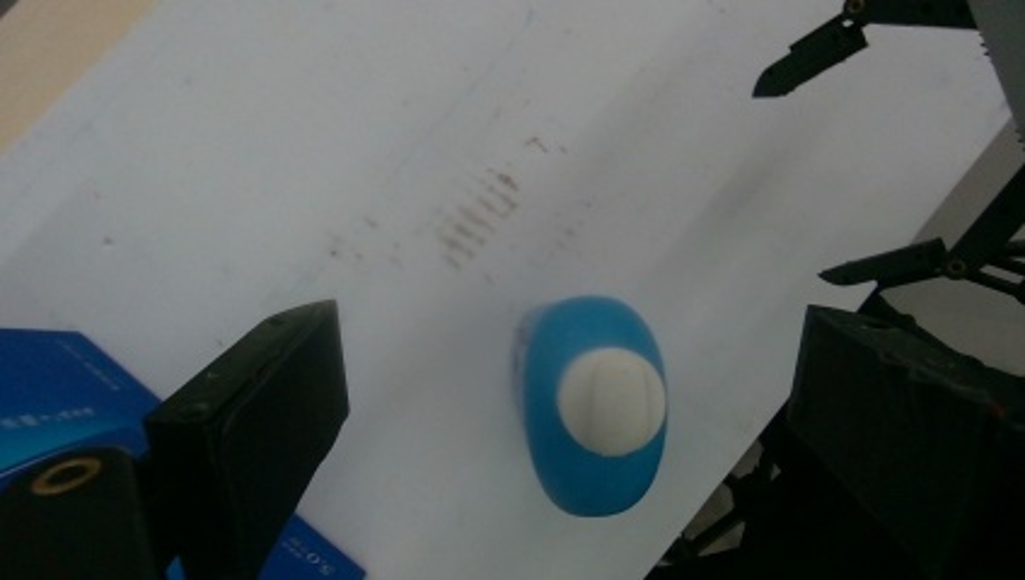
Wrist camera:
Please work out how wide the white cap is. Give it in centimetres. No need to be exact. Approximately 3 cm
